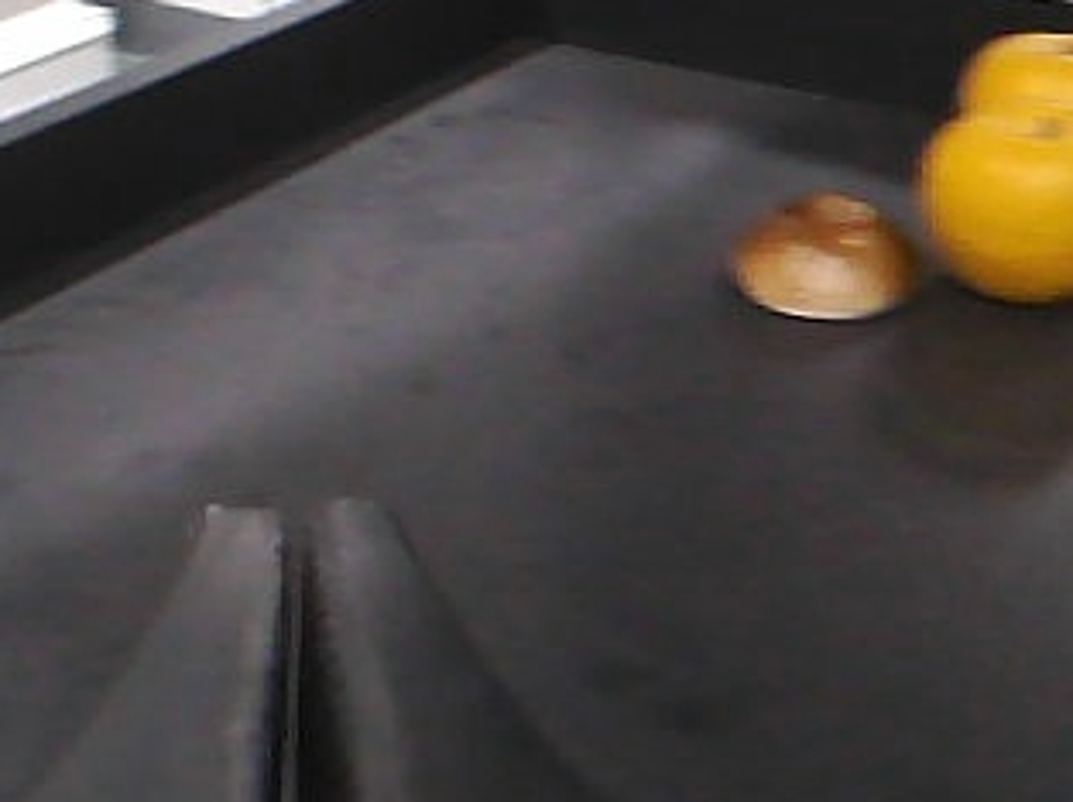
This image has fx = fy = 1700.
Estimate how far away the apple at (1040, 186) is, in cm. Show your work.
Real size ≈ 7.8 cm
Edges: (1040, 104), (1040, 299)
Size in the image = 299 - 104 = 195 px
Depth = focal length * real size / size in the image = 1700 * 7.8 / 195 = 68.0 cm
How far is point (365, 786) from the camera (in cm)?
8.2
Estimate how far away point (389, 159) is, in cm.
86.5
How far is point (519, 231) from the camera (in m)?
0.78
